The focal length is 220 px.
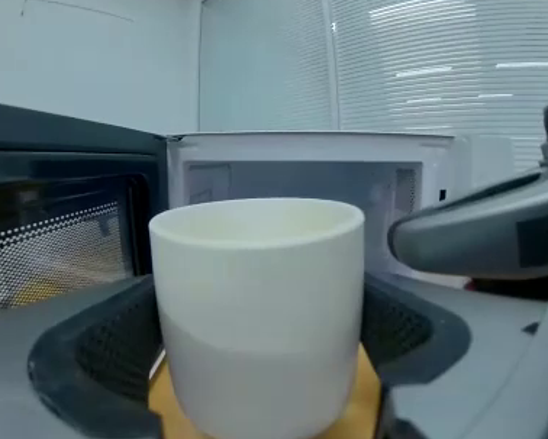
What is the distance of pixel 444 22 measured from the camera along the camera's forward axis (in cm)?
51.4

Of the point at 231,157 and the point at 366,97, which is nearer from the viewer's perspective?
the point at 231,157

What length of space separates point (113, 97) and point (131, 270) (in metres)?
1.756

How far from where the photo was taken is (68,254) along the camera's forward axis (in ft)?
0.390

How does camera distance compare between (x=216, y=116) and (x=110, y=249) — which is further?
(x=216, y=116)

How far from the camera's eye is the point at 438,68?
0.604m

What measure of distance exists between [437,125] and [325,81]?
1.772ft

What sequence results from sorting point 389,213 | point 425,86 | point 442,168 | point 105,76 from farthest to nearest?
point 105,76 > point 425,86 > point 389,213 > point 442,168

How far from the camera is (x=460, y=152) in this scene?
208 mm

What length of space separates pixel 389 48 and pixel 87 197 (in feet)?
3.560

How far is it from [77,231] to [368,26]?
3.834ft

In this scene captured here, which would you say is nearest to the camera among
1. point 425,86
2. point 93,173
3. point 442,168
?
point 93,173

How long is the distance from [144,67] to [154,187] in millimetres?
1888

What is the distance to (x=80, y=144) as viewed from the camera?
10.4 centimetres

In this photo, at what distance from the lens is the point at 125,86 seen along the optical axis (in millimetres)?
1268

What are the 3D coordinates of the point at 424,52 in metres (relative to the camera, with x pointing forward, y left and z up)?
(0.612, -0.619, 0.617)

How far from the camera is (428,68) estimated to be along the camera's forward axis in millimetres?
627

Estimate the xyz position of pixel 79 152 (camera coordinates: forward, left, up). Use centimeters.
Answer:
(10.5, 12.5, 3.6)

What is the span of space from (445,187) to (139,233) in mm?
348

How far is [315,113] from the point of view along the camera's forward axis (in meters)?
0.981

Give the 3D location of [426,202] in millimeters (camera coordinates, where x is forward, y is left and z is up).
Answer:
(242, -187, 13)

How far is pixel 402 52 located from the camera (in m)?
0.659

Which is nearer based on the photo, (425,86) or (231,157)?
(231,157)
